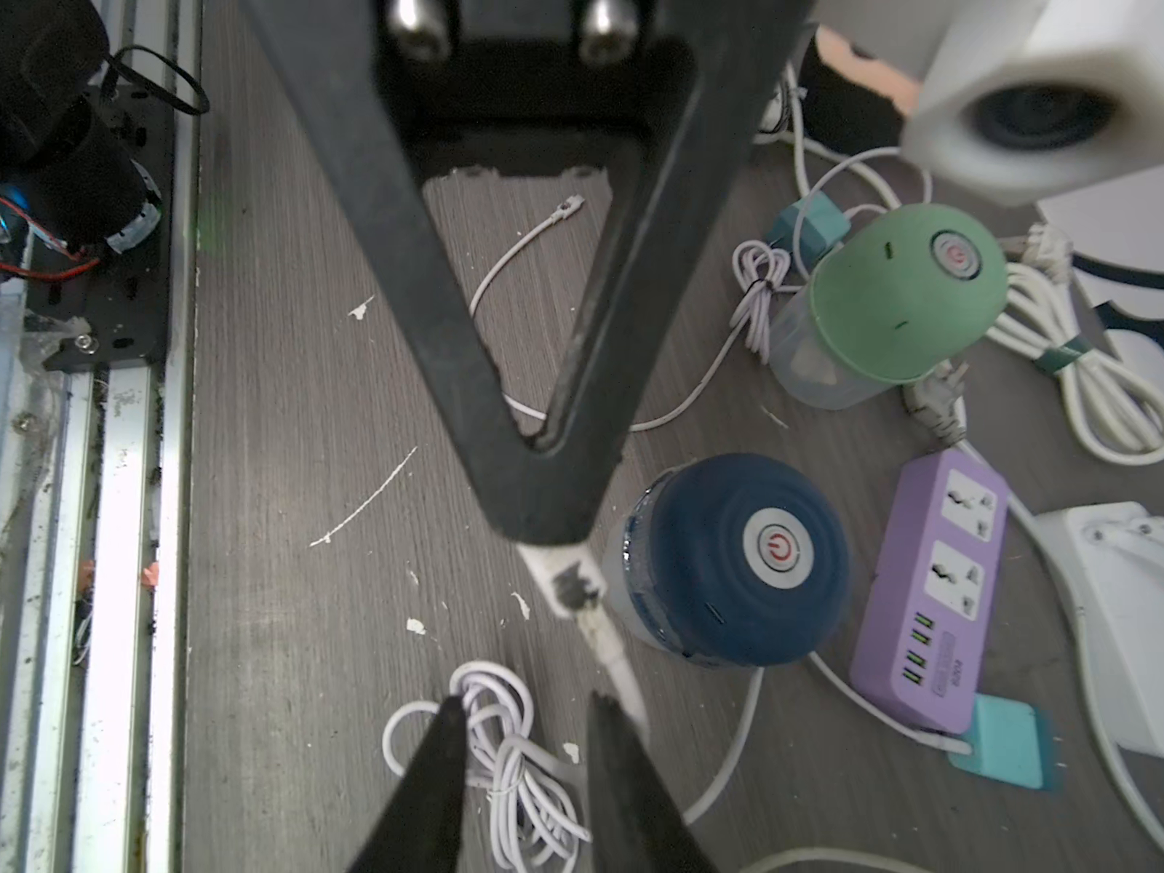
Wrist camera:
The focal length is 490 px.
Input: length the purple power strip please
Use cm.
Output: 16.0 cm
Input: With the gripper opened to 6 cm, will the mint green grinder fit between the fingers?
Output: no
